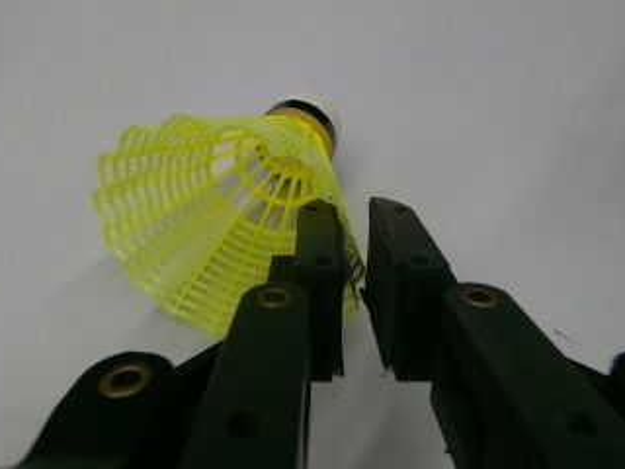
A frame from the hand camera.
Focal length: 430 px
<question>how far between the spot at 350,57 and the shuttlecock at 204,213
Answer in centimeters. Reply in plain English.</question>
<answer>I get 11.3 cm.</answer>
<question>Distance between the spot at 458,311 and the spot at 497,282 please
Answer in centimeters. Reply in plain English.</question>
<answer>~7.1 cm</answer>
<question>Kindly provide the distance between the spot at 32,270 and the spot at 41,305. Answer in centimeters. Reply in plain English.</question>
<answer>It's about 1.3 cm.</answer>
